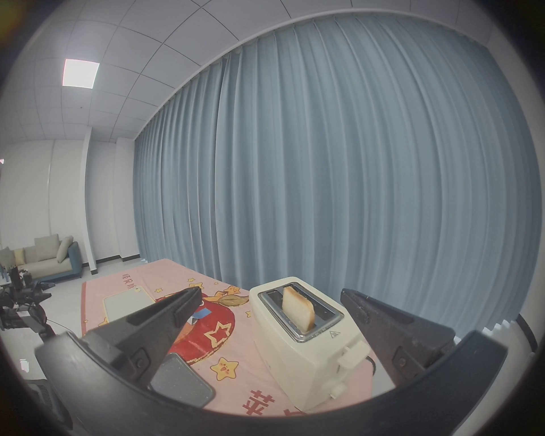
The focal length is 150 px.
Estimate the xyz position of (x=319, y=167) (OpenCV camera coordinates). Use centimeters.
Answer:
(28.3, -30.7, 84.5)

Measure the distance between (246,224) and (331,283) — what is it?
75.0 cm

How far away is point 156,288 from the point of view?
0.51 metres

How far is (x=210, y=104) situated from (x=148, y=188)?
1773 millimetres

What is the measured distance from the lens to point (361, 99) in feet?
2.19

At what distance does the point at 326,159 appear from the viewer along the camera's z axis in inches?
33.13

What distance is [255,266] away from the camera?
1175mm

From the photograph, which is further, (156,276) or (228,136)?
(228,136)

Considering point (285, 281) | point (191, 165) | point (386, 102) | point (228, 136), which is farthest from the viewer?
point (191, 165)

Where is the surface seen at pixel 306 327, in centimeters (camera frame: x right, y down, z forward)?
(5.1, 16.4, 18.5)

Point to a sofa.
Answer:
(48, 258)

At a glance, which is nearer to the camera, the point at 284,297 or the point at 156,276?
the point at 284,297

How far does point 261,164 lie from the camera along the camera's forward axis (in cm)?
101.2

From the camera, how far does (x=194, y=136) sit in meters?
1.37

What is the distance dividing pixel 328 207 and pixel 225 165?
2.912ft

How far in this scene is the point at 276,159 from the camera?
0.97m

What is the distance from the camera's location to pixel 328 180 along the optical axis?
849mm

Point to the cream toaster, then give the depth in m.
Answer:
(306, 346), 0.152 m

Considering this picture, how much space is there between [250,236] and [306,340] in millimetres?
1022
